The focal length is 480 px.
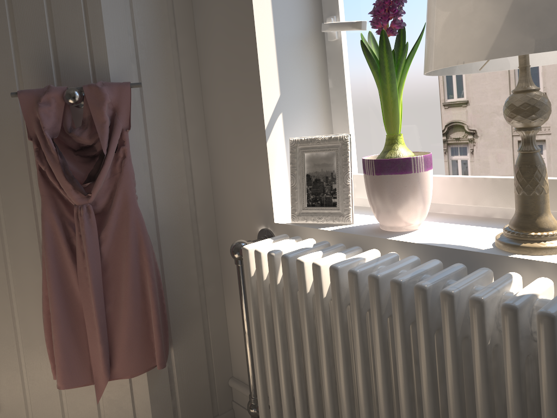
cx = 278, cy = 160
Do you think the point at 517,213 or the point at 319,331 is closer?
the point at 517,213

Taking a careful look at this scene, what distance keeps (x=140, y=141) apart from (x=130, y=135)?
0.11ft

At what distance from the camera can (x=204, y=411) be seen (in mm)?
1492

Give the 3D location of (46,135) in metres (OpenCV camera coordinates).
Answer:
(-0.60, -0.06, 1.24)

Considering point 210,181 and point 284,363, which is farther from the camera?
point 210,181

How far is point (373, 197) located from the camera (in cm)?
108

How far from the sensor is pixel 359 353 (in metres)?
0.90

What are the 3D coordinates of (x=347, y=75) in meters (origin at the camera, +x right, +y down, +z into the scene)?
(0.20, -0.24, 1.37)

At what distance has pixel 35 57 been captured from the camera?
4.31ft

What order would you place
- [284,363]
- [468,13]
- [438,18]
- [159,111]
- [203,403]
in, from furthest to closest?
[203,403] > [159,111] > [284,363] > [438,18] > [468,13]

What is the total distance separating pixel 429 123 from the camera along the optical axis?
1193 millimetres

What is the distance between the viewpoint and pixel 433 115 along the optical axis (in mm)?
1183

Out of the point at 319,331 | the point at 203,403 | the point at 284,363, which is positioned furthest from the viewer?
the point at 203,403

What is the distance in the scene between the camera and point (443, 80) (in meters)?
1.15

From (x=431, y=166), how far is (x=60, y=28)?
3.39ft

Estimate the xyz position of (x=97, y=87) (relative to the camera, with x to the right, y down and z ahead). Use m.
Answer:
(-0.48, -0.19, 1.27)

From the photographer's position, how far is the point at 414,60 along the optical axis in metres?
1.20

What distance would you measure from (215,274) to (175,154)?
15.8 inches

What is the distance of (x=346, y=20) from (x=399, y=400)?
96 centimetres

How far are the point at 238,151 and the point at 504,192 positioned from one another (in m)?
0.70

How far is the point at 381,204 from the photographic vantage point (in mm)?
1067

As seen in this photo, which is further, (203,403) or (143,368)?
(203,403)

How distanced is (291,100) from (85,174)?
594mm
